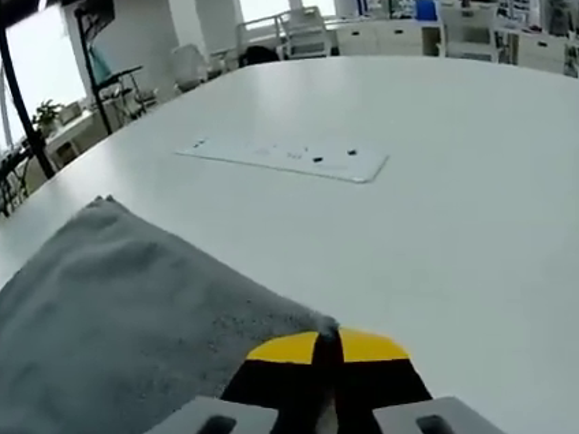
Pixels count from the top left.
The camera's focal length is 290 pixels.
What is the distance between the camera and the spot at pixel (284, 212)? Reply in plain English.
About 233 millimeters from the camera.
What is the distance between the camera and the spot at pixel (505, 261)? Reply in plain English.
About 141 millimeters from the camera.
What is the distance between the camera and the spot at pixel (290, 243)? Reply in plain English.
About 203 millimeters from the camera.
